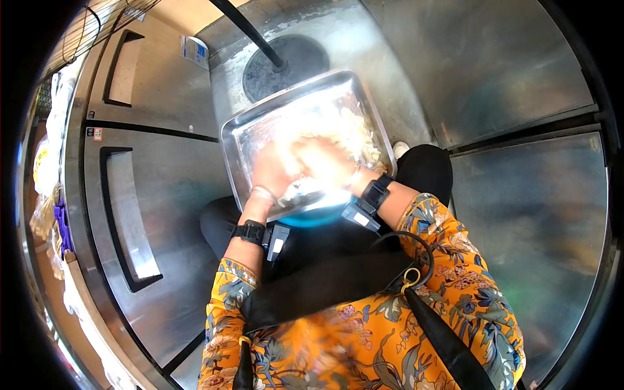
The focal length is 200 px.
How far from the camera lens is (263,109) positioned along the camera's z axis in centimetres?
48.3

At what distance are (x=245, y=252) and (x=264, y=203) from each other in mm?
91

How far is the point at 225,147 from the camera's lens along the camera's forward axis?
47.7 cm

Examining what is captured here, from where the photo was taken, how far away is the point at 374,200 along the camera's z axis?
0.315 m

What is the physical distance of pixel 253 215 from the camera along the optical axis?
32.6cm

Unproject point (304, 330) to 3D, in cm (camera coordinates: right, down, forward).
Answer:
(-1.8, 14.4, 18.5)

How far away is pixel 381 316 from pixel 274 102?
1.693ft

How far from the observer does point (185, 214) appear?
469mm

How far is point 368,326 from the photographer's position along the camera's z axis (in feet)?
0.583

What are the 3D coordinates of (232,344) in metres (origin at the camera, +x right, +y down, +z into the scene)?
(-0.115, 0.189, 0.192)

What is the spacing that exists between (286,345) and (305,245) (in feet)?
0.763

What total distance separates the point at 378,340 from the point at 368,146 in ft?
1.282

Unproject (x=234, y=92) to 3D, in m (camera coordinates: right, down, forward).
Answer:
(-0.446, -0.555, 0.860)

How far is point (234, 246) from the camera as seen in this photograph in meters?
0.305

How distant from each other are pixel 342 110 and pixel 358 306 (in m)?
0.404

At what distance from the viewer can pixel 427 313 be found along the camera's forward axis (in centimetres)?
14.8

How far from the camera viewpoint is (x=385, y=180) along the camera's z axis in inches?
12.32

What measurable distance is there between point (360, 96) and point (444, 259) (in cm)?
38.4
